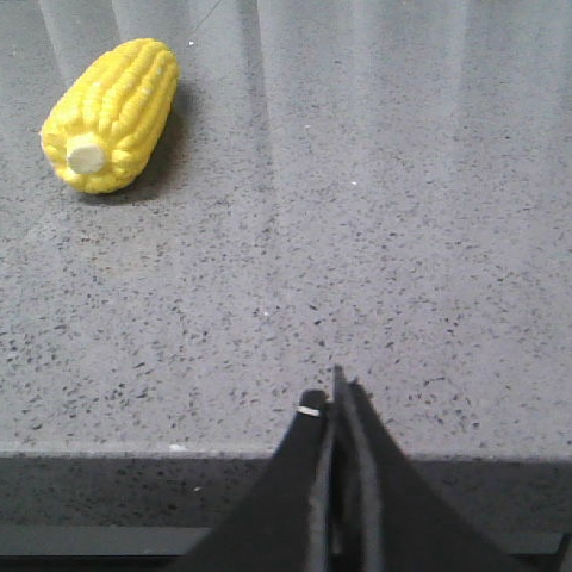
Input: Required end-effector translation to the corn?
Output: 104 mm to the left, 37 mm up and 173 mm forward, gripper frame.
